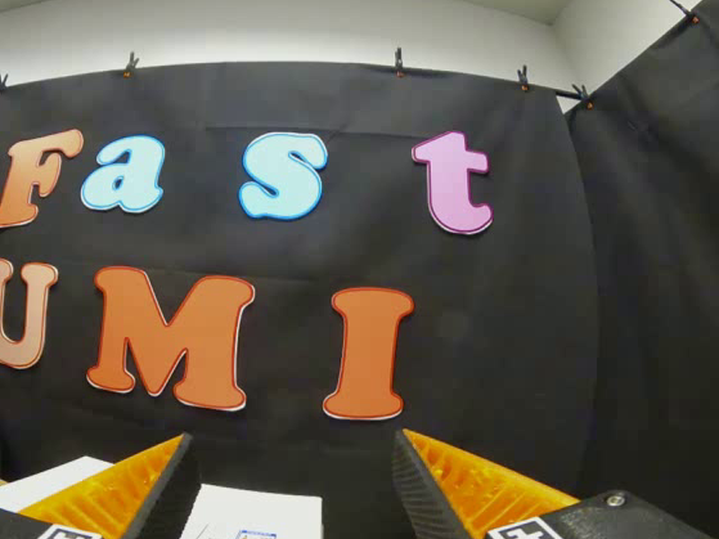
[request] Find the distance between the point at (220, 5) and the camera.
[A] 262.9 centimetres
[B] 391.0 centimetres
[C] 176.8 centimetres
[reply] [C]
[request] What is the depth value of the point at (17, 331)?
[A] 68.3 centimetres
[B] 205.8 centimetres
[C] 118.5 centimetres
[D] 39.3 centimetres
[reply] [A]
[request] Tell me: the point at (95, 315) or the point at (61, 84), which is nearer the camera?
[A] the point at (95, 315)
[B] the point at (61, 84)
[reply] [A]
[request] How much distance separates the camera from the point at (346, 488)?
[A] 37.9 centimetres
[B] 70.2 centimetres
[reply] [B]
[request] Measure the point at (17, 331) to the point at (220, 5), straight line.
[A] 216.4 centimetres
[B] 320.1 centimetres
[reply] [A]
[request] Could you estimate how far the point at (463, 230) is from the camera?
[A] 17.8 centimetres
[B] 8.1 centimetres
[C] 85.6 centimetres
[D] 39.1 centimetres
[reply] [C]
